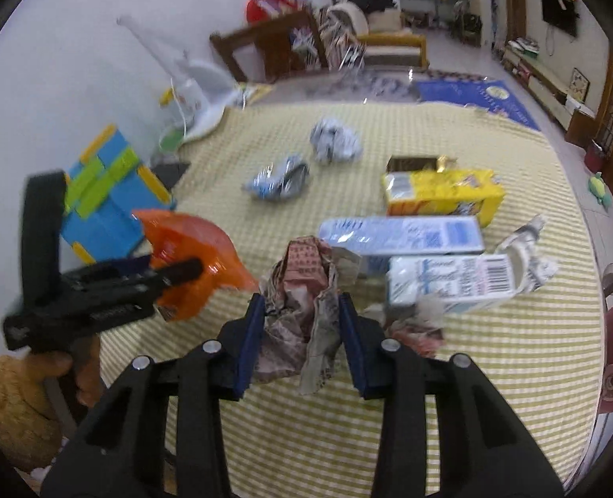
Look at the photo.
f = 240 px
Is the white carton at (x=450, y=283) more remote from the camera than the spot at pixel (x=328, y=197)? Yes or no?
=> no
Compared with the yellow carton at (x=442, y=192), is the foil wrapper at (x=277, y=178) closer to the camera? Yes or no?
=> no
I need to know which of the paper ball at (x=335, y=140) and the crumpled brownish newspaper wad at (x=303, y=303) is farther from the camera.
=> Probably the paper ball.
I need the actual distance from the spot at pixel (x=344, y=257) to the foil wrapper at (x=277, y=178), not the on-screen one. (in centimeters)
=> Approximately 18.8 centimeters.
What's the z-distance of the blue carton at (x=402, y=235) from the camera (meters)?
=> Looks like 0.194 meters.
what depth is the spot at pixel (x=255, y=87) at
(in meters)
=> Roughly 0.564 meters.
